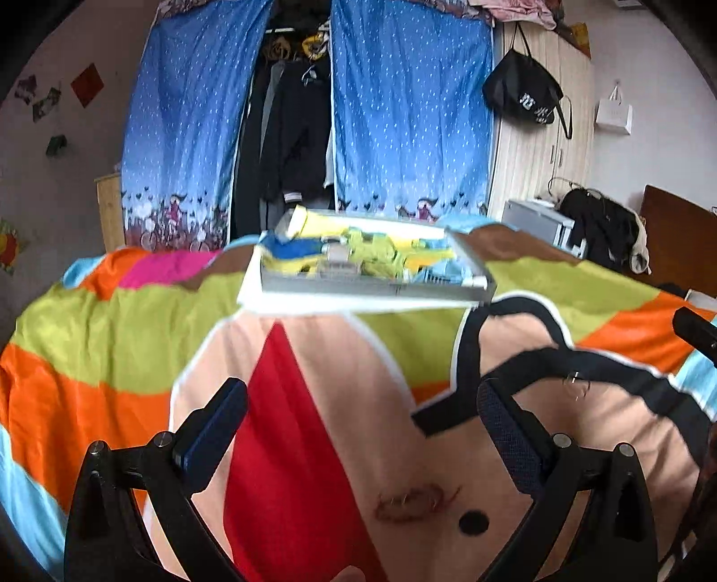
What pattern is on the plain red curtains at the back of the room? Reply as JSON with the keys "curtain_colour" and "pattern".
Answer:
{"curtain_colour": "blue, not red", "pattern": "not plain: small white dots, with figures and hearts along the bottom"}
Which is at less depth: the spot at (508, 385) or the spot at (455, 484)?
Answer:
the spot at (455, 484)
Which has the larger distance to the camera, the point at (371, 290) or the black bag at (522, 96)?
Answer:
the black bag
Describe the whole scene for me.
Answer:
A bed or similar surface is covered with a brightly coloured cloth, and a shallow grey and white box holding yellow, green and blue items rests on it. Behind it, blue patterned curtains are parted to show dark clothes hanging up, with a pale wooden cabinet to the right. Black gripper fingers reach in from the bottom of the view.
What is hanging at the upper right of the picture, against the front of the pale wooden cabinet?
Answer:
It is a black bag with a strap and some white printing on it.
